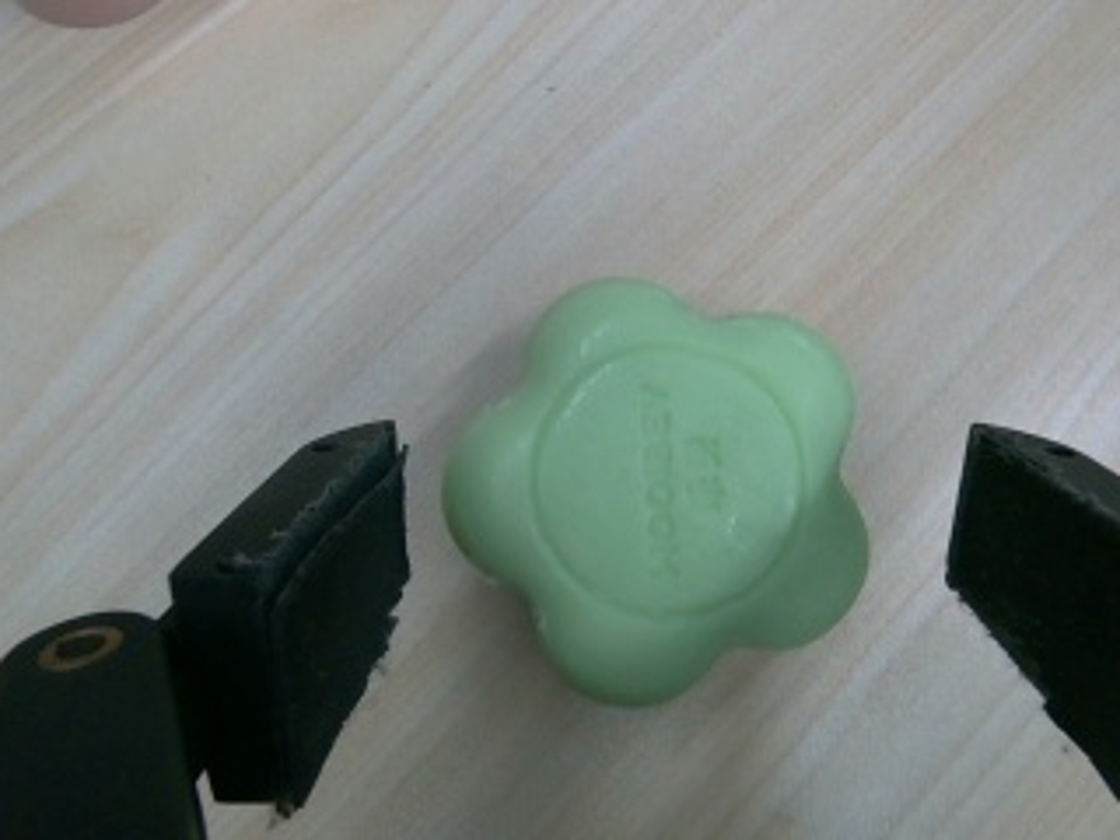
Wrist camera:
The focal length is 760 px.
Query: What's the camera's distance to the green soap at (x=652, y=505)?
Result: 4.1 inches
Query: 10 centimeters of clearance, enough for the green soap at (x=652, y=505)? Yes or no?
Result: yes
